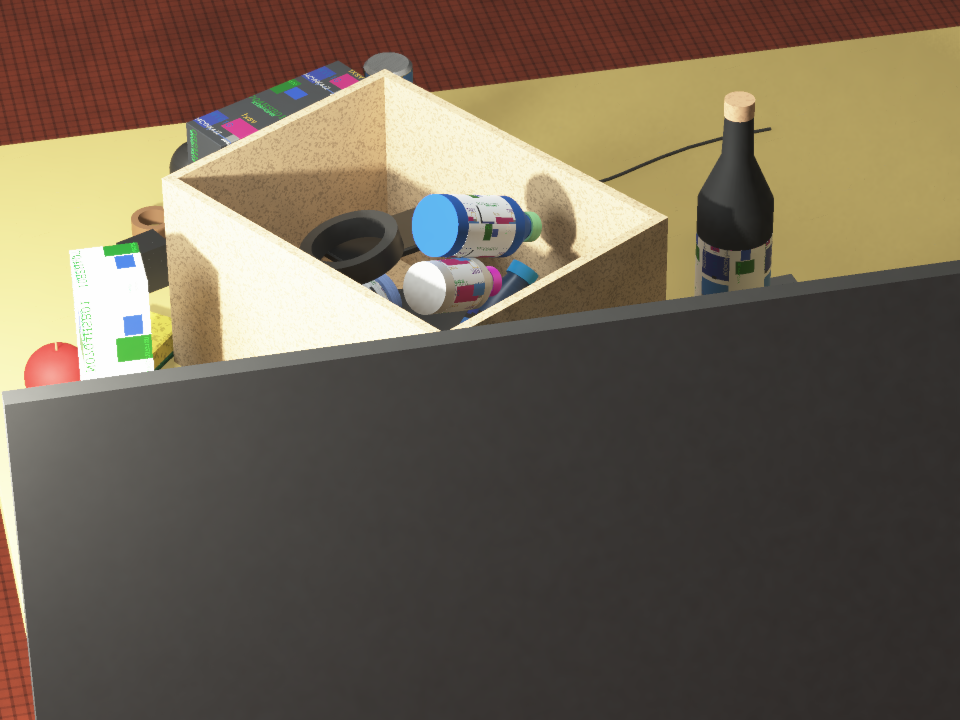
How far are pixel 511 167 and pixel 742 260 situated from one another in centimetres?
25.1

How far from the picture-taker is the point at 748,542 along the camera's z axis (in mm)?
3217

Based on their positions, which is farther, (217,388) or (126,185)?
(126,185)

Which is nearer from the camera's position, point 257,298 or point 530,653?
point 530,653

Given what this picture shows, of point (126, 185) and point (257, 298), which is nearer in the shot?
point (257, 298)

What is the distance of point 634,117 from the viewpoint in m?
4.031

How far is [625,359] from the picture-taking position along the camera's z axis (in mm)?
3069

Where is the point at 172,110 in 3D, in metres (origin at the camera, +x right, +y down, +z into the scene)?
(-0.488, -0.396, 5.685)

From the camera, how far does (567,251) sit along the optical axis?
3.573m

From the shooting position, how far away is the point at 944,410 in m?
3.182

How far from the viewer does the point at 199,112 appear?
223.58 inches

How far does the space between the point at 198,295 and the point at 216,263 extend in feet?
0.201

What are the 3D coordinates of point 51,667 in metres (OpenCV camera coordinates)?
(-0.373, 0.267, 3.115)

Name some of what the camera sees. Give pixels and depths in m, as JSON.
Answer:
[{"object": "bottle", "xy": [734, 210], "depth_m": 3.509}]

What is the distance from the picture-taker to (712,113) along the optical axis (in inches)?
158.93

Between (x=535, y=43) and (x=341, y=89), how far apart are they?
211.1 centimetres

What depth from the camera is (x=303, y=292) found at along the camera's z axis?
341.8 cm

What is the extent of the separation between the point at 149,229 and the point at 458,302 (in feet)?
1.666
